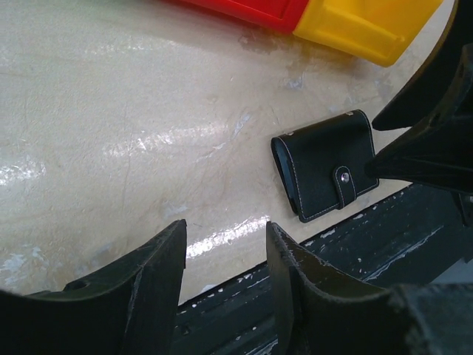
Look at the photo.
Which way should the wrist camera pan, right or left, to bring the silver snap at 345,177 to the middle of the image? right
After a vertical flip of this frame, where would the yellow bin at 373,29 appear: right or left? right
